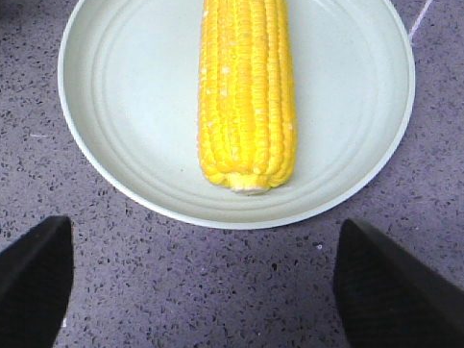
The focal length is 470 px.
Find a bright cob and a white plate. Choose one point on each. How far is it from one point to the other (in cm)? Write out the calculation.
Bright cob: at (246, 88), depth ≈ 23.0 cm
White plate: at (129, 50), depth ≈ 28.7 cm
Difference in the image plane ≈ 7.2 cm
Depth difference = 28.7 − 23.0 = 5.7 cm
Total distance = √(difference in the image plane² + depth difference²) = √(7.2² + 5.7²) = 9.2 cm
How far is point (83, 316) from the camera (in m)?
0.234
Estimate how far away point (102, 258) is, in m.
0.245
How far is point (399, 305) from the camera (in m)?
0.090
